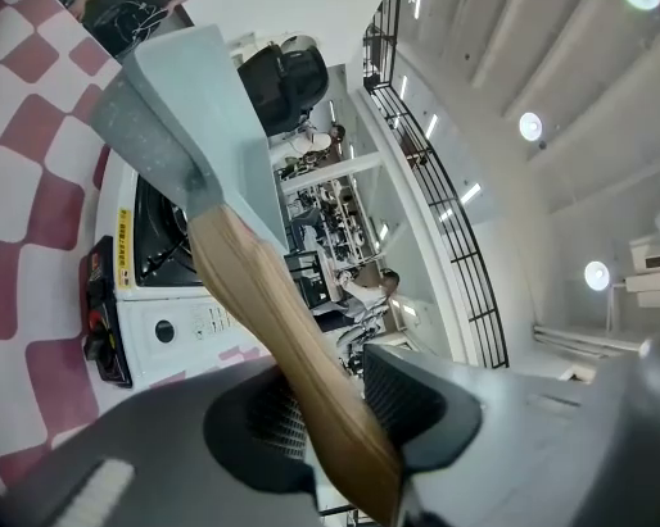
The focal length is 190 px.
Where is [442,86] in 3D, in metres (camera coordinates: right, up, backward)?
(3.430, 5.550, -4.119)

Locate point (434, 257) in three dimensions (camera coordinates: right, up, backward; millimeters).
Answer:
(2015, 115, -3430)

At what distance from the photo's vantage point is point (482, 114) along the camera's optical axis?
3.695 metres

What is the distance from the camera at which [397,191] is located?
3.708 meters

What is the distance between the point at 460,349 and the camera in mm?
3149

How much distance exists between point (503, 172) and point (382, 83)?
4.251 metres

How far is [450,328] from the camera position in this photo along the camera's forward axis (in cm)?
323.3

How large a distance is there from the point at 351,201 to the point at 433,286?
8.434 ft

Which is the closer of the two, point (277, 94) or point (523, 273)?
point (277, 94)

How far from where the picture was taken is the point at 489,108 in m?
3.538

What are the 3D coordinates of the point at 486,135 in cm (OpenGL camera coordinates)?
(421.2, 350.4, -371.2)

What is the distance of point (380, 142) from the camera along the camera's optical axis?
3890 millimetres

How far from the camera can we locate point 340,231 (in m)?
4.051

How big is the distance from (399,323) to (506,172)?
5735mm

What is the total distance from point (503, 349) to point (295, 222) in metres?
4.921

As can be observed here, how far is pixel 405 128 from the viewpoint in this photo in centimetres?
418.0

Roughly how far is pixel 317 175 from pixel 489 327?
4997mm

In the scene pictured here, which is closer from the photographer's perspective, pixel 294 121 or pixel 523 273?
pixel 294 121

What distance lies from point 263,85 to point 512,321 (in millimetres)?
5513

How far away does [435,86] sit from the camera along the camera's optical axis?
419.8 cm

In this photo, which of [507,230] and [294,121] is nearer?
[294,121]
